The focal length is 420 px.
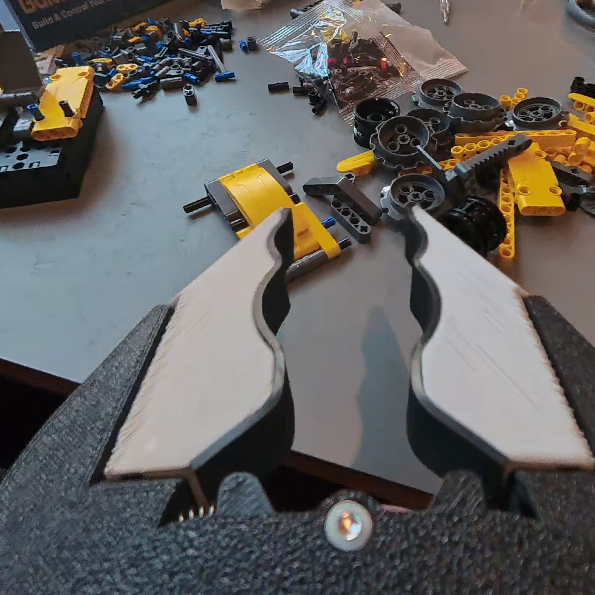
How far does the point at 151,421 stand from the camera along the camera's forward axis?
74mm

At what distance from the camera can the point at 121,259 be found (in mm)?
235

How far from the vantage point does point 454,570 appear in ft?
0.162

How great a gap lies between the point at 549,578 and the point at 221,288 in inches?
3.06

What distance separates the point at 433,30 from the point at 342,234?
0.268m

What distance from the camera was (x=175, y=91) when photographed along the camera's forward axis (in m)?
0.329

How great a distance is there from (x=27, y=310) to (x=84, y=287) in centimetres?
2.6

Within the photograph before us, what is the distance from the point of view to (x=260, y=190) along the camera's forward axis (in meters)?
0.225

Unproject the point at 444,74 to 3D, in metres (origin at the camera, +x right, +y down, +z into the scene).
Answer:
(0.116, -0.176, 0.303)

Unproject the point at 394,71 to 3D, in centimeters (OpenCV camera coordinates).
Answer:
(7.5, -17.5, 30.1)

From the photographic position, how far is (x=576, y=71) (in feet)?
0.976

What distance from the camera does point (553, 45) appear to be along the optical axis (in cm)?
32.4

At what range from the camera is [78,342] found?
0.209 metres

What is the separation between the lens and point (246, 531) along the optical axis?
0.055 metres

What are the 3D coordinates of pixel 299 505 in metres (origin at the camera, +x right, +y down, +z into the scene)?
(0.003, 0.084, 0.186)
